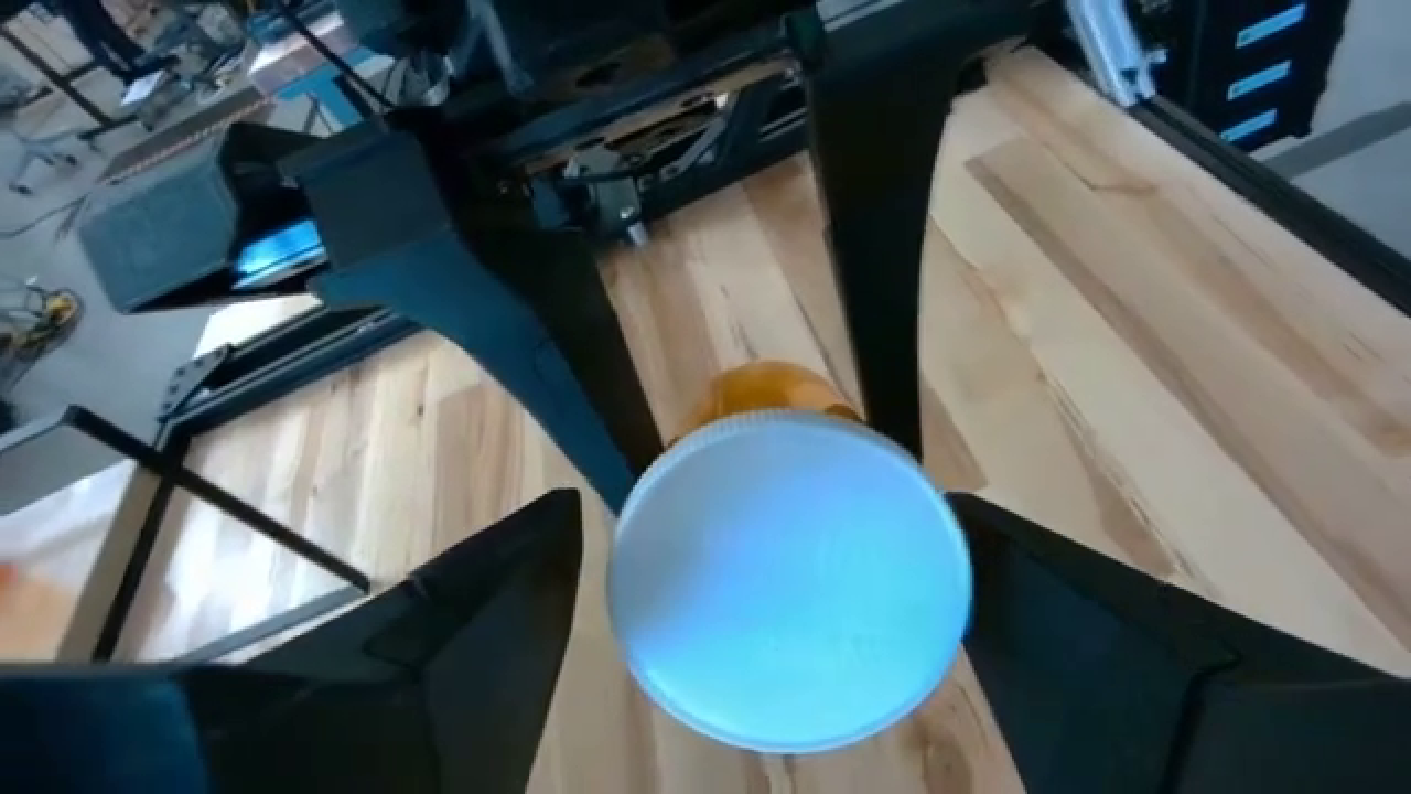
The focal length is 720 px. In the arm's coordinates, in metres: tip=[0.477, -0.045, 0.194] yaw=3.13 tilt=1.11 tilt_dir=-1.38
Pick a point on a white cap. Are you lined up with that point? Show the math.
White cap: at (788, 578)
Where the gripper would land if lowered straight down: below the image
Gap right in the image ≈ 0.005 m
Gap up in the image ≈ -0.017 m (measured in the arm's xy plane; from this camera angle, the point appears above the landing spot)
Image right, in the arm's axes = (cos(yaw), sin(yaw)) = (cos(3.13), sin(3.13)) = (-1.000, 0.012)
Image up, in the arm's axes = (-sin(yaw), cos(yaw)) = (-0.012, -1.000)
Move = gap right × image right + gap up × image up = 0.005 × (-1.000, 0.012) + (-0.017) × (-0.012, -1.000) = (-0.005, 0.017) m
Goal = tip + move = (0.477, -0.045) + (-0.005, 0.017) = (0.472, -0.028) m
Length of the move = √((-0.005)² + 0.017²) = 0.018 m
Lined up (within 0.02 m)? 0.018 < 0.02, so yes
